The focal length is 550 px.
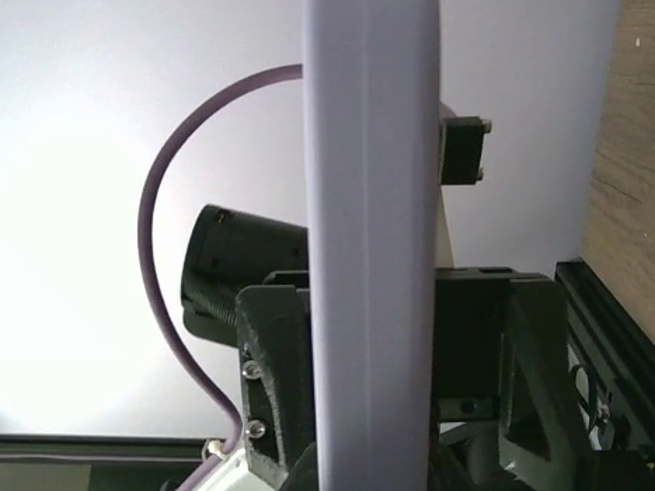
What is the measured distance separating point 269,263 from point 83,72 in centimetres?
44.3

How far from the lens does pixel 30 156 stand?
644 millimetres

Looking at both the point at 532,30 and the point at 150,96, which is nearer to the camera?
the point at 532,30

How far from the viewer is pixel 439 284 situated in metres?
0.19

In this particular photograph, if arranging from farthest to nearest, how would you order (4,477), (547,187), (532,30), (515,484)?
(4,477) > (547,187) > (532,30) > (515,484)

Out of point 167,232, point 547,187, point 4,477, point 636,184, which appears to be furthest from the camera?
point 4,477

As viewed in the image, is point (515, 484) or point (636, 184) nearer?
point (515, 484)

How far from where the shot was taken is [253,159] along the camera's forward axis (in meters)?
0.62

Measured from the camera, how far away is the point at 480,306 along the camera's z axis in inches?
7.44

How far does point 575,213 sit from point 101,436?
2.341 feet

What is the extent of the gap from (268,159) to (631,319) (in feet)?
1.31

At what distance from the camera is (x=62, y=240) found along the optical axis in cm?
68.2

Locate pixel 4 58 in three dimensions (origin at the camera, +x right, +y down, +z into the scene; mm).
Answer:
(-335, -195, 605)

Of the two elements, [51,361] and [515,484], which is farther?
[51,361]

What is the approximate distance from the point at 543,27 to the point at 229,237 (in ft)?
1.42

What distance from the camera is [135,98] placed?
0.61 m

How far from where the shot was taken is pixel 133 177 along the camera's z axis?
0.64 m

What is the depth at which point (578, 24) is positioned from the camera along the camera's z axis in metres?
0.54

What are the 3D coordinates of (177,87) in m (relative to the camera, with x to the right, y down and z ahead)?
(-0.157, -0.166, 0.599)

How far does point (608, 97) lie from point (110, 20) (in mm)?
492

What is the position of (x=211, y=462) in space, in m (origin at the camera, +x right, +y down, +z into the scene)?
(-0.084, 0.156, 0.392)

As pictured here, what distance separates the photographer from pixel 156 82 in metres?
0.60

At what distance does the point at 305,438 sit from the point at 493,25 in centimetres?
52.1
